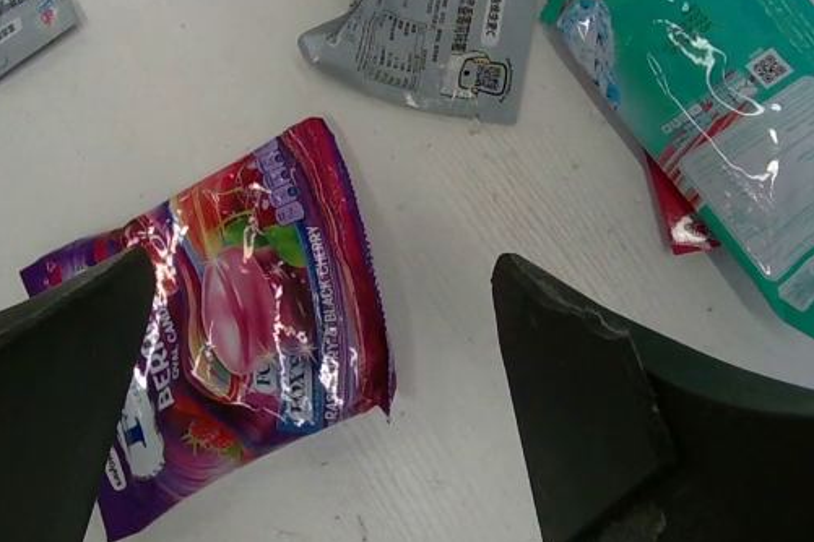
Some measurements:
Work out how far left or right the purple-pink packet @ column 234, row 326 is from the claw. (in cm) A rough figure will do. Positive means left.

4

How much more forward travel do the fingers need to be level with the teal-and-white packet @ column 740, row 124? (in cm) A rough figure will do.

10

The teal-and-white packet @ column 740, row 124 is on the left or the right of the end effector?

right

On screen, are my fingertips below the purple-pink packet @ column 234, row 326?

no

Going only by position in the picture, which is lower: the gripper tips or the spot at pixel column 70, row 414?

the spot at pixel column 70, row 414

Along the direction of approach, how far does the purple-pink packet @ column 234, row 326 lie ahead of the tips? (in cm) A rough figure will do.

4

